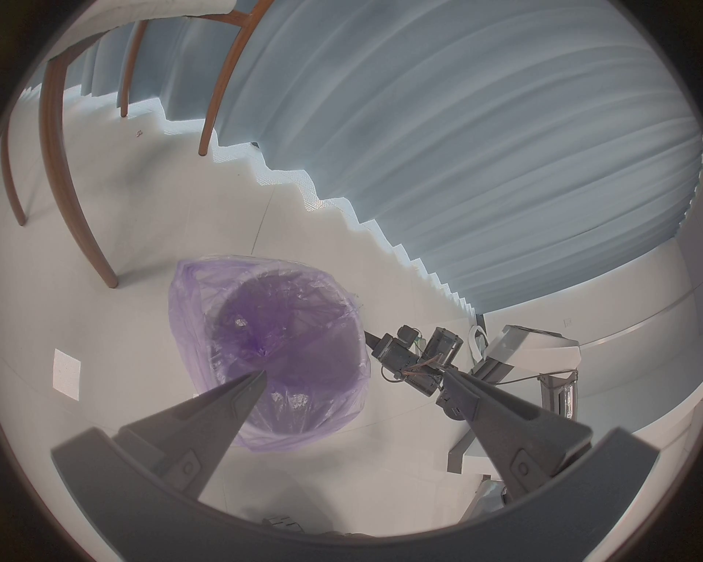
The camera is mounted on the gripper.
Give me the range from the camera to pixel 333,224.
I'd say 72.4 centimeters.

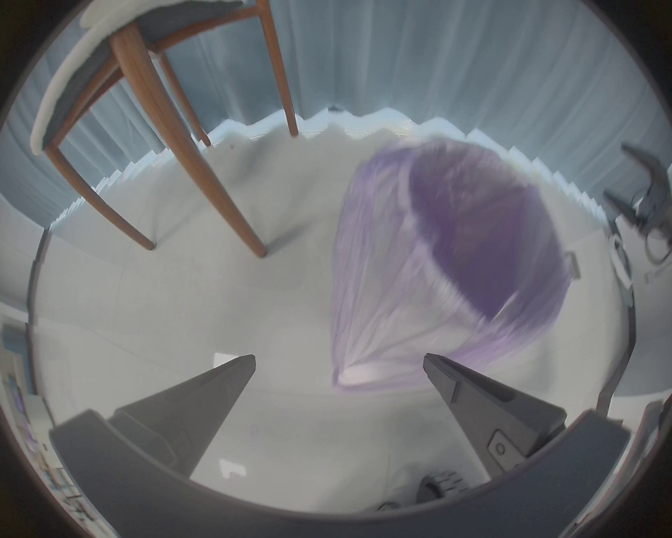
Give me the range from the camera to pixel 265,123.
I'd say 53.5 centimeters.

